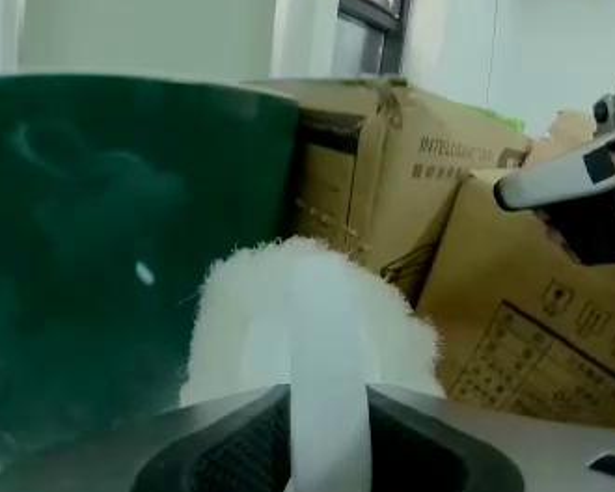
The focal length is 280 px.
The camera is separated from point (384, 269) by 37.4 centimeters.
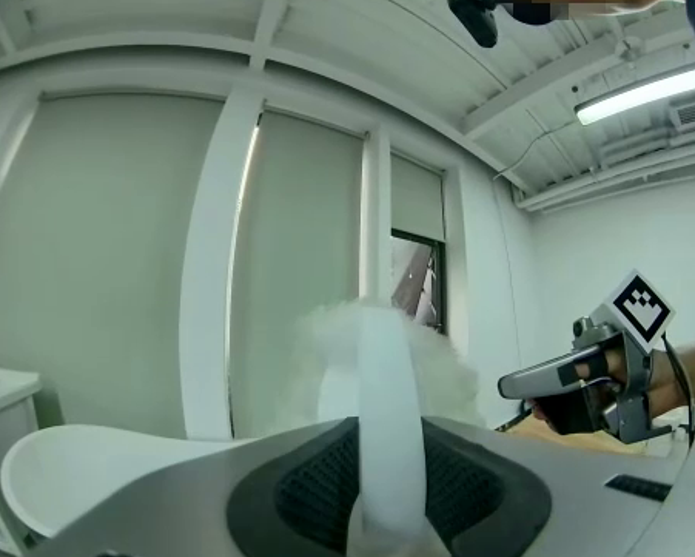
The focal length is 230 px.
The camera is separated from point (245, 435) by 107.7 centimeters.
